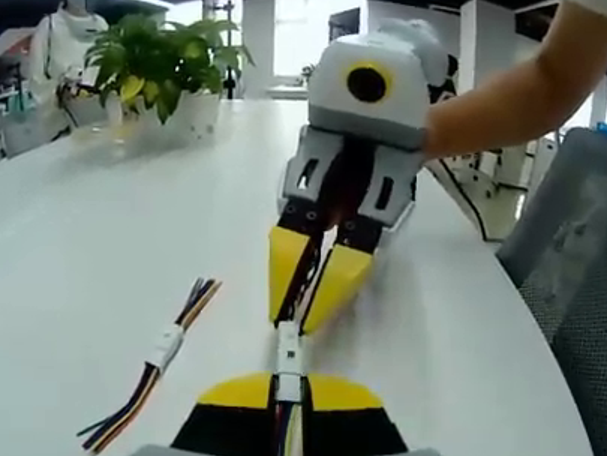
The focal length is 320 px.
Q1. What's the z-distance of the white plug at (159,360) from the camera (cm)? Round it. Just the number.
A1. 16

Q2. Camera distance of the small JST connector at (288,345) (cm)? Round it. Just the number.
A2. 14

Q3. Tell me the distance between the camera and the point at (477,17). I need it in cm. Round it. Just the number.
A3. 346

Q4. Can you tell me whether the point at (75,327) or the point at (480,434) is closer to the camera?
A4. point at (480,434)

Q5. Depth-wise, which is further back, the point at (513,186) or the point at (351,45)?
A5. point at (513,186)

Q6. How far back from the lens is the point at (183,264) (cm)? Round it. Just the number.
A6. 26

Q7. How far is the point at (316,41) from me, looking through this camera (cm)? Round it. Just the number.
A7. 452

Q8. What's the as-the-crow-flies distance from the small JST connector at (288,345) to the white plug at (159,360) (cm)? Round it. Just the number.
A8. 9

